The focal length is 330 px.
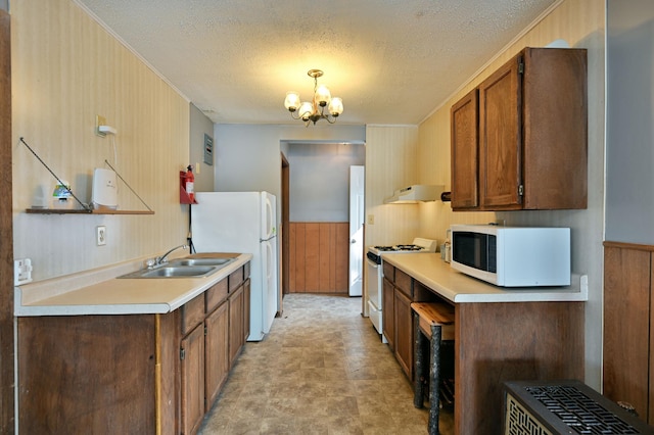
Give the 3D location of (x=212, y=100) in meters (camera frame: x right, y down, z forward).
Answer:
(-1.12, -1.14, 3.24)

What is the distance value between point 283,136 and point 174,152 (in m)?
1.45

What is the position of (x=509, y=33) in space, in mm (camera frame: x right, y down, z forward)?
(1122, -1134, 2047)

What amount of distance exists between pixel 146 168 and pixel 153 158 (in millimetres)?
146

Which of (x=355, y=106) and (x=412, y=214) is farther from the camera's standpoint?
(x=412, y=214)

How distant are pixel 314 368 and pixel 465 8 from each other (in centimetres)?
268

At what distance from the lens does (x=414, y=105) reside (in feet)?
11.1

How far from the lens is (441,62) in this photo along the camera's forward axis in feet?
7.98

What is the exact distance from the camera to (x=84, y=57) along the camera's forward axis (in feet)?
5.82

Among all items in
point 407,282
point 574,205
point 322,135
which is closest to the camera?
point 574,205

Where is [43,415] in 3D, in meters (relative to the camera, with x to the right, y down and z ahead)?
(-1.20, 0.84, 1.41)

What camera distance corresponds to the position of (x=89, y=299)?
1490mm

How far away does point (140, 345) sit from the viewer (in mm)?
1452

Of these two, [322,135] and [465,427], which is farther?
[322,135]

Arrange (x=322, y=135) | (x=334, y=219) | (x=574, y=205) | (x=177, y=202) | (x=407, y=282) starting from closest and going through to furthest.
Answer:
(x=574, y=205)
(x=407, y=282)
(x=177, y=202)
(x=322, y=135)
(x=334, y=219)

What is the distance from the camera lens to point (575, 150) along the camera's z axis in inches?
63.6

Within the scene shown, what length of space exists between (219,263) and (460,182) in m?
2.00

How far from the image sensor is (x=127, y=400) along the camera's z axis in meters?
1.45

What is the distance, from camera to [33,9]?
4.80ft

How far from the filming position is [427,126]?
3.78m

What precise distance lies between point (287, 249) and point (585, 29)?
14.1 ft

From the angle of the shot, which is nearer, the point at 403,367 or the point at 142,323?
the point at 142,323

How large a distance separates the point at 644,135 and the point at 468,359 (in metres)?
1.22
